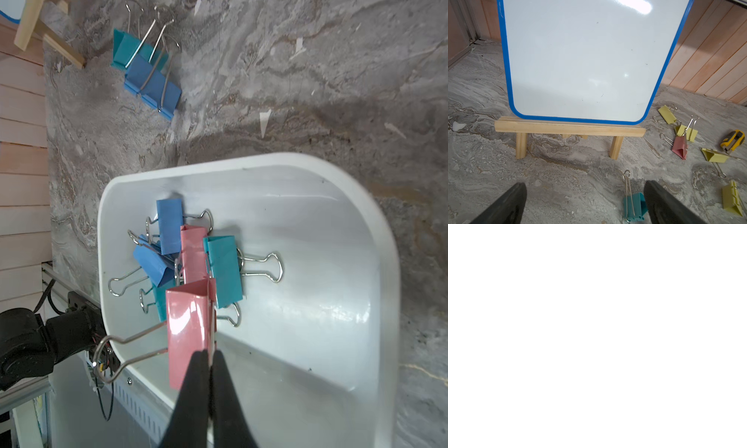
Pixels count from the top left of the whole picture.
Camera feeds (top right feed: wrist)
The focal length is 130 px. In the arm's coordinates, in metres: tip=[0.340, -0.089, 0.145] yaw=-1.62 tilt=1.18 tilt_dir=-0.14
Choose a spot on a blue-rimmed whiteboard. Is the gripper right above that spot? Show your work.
Blue-rimmed whiteboard: pixel (584, 58)
Going straight down, the gripper lands at: (565, 207)
Error right in the image ≈ -0.008 m, ignoring height (the point only appears right of the landing spot because of the viewpoint)
Error up in the image ≈ 0.124 m
Image right, in the arm's axes = (cos(yaw), sin(yaw)) = (cos(-1.62), sin(-1.62)) = (-0.049, -0.999)
Image up, in the arm's axes = (-sin(yaw), cos(yaw)) = (0.999, -0.049)
Move = error right × image right + error up × image up = -0.008 × (-0.049, -0.999) + 0.124 × (0.999, -0.049) = (0.124, 0.002) m
Goal = tip + move = (0.340, -0.089) + (0.124, 0.002) = (0.464, -0.087) m
Length of the move = √(0.124² + 0.002²) = 0.124 m
Lined up (within 0.02 m)? 0.124 ≥ 0.02, so no
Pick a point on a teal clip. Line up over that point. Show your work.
Teal clip: pixel (634, 203)
Going straight down, the gripper lands at: (565, 207)
Error right in the image ≈ 0.098 m
Error up in the image ≈ 0.003 m
Image right, in the arm's axes = (cos(yaw), sin(yaw)) = (cos(-1.62), sin(-1.62)) = (-0.049, -0.999)
Image up, in the arm's axes = (-sin(yaw), cos(yaw)) = (0.999, -0.049)
Move = error right × image right + error up × image up = 0.098 × (-0.049, -0.999) + 0.003 × (0.999, -0.049) = (-0.002, -0.098) m
Goal = tip + move = (0.340, -0.089) + (-0.002, -0.098) = (0.338, -0.187) m
Length of the move = √((-0.002)² + (-0.098)²) = 0.098 m
Lined up already (within 0.02 m)? 0.098 ≥ 0.02, so no
